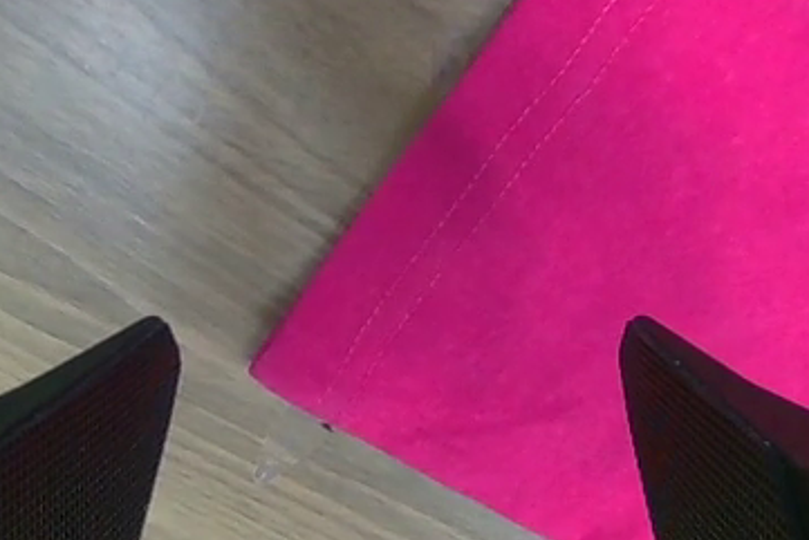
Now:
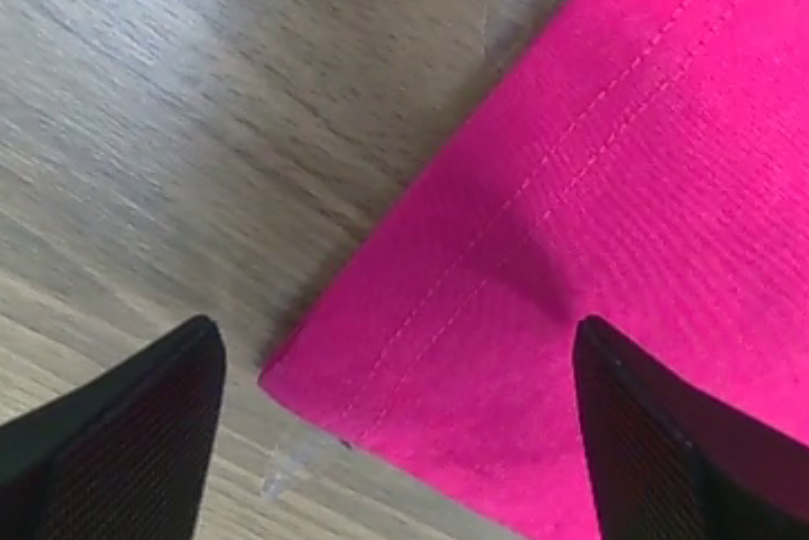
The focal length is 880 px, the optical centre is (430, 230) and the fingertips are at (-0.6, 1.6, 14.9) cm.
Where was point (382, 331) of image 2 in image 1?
[355, 320]
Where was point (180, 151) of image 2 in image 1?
[180, 172]
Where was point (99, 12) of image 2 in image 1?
[113, 59]
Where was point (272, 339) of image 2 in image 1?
[260, 334]
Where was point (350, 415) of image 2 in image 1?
[329, 398]
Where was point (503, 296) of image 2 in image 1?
[458, 285]
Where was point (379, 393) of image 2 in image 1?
[354, 376]
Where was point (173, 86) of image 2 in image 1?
[174, 118]
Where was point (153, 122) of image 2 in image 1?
[157, 148]
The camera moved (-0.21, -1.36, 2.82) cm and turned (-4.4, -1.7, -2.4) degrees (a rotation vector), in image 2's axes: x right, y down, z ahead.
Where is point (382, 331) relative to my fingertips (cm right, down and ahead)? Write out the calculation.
Same point in image 1: (355, 320)
Lens distortion: small
Without the rotation = (355, 320) rotated by (4.4, 1.7, 2.4) degrees = (379, 249)
Disparity in y = 249 - 331 = -82 px
Pixels from centre = 249 - 230 = 19 px
Depth = (focal length * move down - pixels from centre * move ahead) / disparity = (880 * (-1.36) - 19 * 2.82) / (-82) = (-1196.8 - 53.58) / (-82) = -1250.38 / (-82) = 15.2 cm
Right of the camera = (x - centre x) * depth / focal length = (382 - 430) * 15.2 / 880 = -0.8 cm
Down from the camera = (y - centre y) * depth / focal length = (331 - 230) * 15.2 / 880 = 1.7 cm
Offset = (right, down, depth) - fingertips = (-0.8, 1.7, 15.2) - (-0.6, 1.6, 14.9) = (-0.2, 0.1, 0.3) cm
Between the fingers? yes
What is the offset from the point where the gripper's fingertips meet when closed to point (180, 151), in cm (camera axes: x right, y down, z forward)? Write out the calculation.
Same point in image 1: (180, 172)
Lens distortion: small
Without the rotation = (180, 172) rotated by (4.4, 1.7, 2.4) degrees = (210, 94)
Disparity in y = 94 - 151 = -57 px
Pixels from centre = 94 - 230 = -136 px
Depth = (focal length * move down - pixels from centre * move ahead) / disparity = (880 * (-1.36) - (-136) * 2.82) / (-57) = (-1196.8 - (-383.52)) / (-57) = -813.28 / (-57) = 14.3 cm
Right of the camera = (x - centre x) * depth / focal length = (180 - 430) * 14.3 / 880 = -4.1 cm
Down from the camera = (y - centre y) * depth / focal length = (151 - 230) * 14.3 / 880 = -1.3 cm
Offset = (right, down, depth) - fingertips = (-4.1, -1.3, 14.3) - (-0.6, 1.6, 14.9) = (-3.5, -2.9, -0.6) cm
Between the fingers? no
